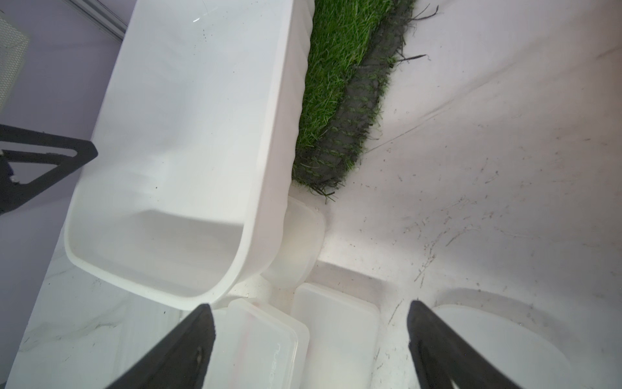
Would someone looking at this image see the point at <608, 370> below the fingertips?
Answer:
Yes.
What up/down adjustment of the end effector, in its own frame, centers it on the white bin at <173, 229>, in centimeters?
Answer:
7 cm down.
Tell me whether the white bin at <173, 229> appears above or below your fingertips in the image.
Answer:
Above.
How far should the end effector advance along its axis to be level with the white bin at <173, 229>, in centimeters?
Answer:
About 15 cm.
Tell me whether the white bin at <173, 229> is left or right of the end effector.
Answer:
Left.
